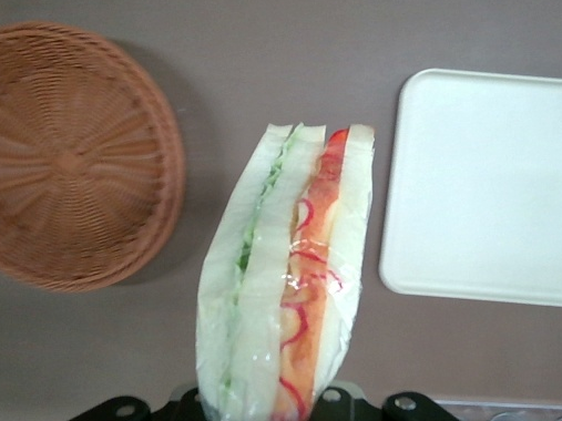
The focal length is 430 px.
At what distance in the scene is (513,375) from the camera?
1.755 ft

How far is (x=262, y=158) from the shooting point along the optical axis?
0.17 meters

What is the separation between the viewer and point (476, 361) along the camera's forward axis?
0.54 m

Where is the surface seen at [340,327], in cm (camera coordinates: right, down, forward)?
(1.7, 3.3, 12.1)

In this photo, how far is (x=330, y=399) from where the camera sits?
0.11m

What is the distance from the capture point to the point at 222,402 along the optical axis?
10.9 cm

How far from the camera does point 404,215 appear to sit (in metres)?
0.51

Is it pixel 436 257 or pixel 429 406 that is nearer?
pixel 429 406

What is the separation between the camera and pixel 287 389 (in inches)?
4.23

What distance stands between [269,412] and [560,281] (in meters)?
0.53

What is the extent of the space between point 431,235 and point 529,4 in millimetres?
272

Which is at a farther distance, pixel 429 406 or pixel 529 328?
pixel 529 328

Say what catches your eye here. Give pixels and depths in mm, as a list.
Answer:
- sandwich (285, 289): 119 mm
- basket (58, 156): 521 mm

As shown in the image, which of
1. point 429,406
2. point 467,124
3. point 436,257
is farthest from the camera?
point 436,257

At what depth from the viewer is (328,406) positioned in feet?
0.36

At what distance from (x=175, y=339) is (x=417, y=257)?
0.33 meters

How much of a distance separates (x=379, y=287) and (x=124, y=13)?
43.7 centimetres

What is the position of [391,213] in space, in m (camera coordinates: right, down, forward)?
(0.132, 0.003, 0.506)
